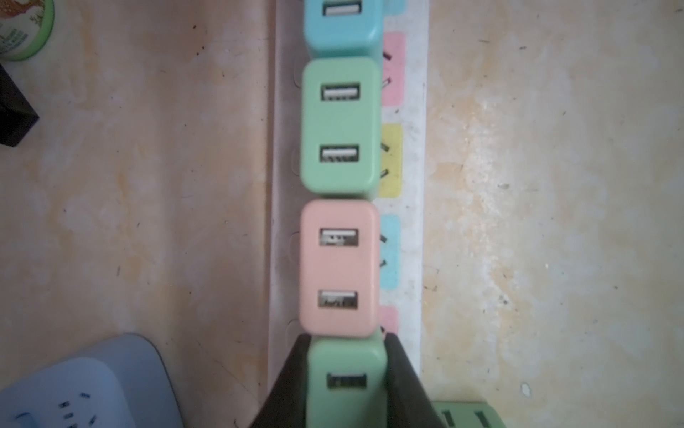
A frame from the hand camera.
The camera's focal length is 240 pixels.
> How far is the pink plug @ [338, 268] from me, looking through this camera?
Its depth is about 7.4 cm.
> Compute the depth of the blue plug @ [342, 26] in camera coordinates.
The depth is 7.5 cm.
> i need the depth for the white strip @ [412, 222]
Approximately 12.4 cm.
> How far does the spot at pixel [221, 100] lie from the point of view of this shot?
Roughly 15.9 cm.
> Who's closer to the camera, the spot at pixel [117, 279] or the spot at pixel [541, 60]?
It's the spot at pixel [541, 60].
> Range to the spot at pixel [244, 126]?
It's about 15.7 cm away.
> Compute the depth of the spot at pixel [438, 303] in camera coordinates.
Looks like 14.5 cm.
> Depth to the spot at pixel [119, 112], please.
Depth: 16.6 cm.
